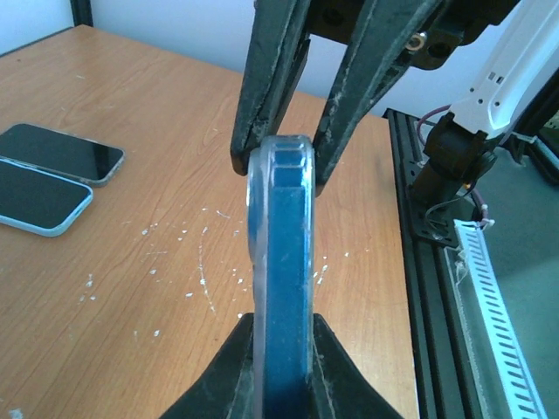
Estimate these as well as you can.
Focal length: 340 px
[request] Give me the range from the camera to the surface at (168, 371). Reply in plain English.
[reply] Depth: 292 mm.
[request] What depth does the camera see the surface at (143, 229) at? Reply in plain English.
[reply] Depth: 392 mm.
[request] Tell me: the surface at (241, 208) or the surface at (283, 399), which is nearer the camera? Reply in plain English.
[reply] Should be the surface at (283, 399).
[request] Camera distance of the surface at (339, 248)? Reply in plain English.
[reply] Looks like 443 mm.
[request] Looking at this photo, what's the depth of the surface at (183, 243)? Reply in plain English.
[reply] 393 mm or so.
